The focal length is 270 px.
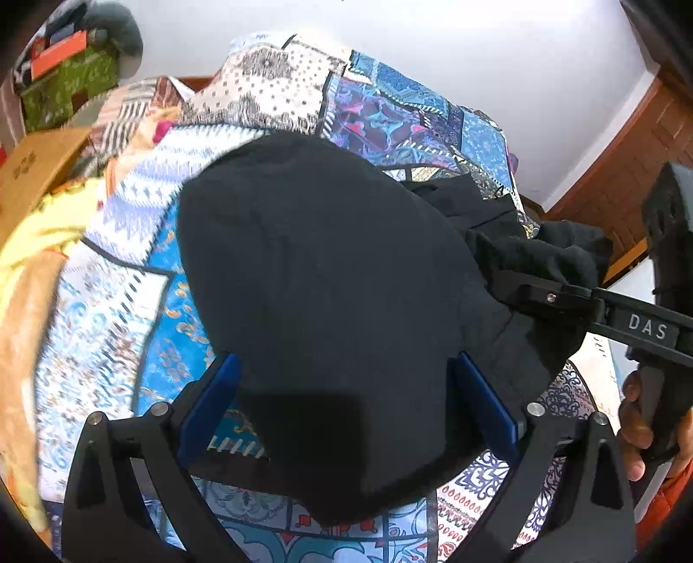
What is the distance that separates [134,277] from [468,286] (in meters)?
0.266

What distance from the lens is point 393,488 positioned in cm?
8.7

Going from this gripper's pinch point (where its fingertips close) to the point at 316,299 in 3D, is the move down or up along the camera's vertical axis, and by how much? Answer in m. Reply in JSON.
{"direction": "up", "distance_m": 0.026}

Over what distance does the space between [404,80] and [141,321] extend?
2.213ft

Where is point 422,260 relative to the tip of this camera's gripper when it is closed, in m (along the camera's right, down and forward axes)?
(0.038, -0.044, 0.001)

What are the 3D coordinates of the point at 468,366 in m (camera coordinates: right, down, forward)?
(0.049, 0.035, 0.095)

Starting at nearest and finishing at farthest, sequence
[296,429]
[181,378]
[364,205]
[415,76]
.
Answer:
[296,429] < [364,205] < [181,378] < [415,76]

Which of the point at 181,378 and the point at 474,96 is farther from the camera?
the point at 474,96

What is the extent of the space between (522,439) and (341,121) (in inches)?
15.47

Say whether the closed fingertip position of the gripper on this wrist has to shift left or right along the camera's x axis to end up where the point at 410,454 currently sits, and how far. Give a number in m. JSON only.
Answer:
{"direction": "right", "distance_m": 0.027}

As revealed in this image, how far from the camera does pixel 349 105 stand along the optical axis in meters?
0.372

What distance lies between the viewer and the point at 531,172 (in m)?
1.524

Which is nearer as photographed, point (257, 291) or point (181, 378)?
point (257, 291)

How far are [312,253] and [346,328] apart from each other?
0.124ft

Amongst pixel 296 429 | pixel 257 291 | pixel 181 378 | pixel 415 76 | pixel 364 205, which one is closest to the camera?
pixel 296 429

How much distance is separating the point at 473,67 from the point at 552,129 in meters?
0.769

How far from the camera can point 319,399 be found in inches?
3.96

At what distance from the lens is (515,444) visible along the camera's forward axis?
55mm

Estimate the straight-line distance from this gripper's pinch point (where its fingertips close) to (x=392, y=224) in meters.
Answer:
0.068

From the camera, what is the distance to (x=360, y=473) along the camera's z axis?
89 mm

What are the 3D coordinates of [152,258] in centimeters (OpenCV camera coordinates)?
(-18.3, -1.9, 20.2)

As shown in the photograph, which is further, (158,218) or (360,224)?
(158,218)

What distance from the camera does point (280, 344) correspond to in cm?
10.8

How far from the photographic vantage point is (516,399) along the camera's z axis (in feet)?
0.222

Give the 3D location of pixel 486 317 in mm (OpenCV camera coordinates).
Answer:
(74, 21, 128)

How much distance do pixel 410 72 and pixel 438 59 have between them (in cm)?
16.6

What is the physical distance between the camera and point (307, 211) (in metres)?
0.131
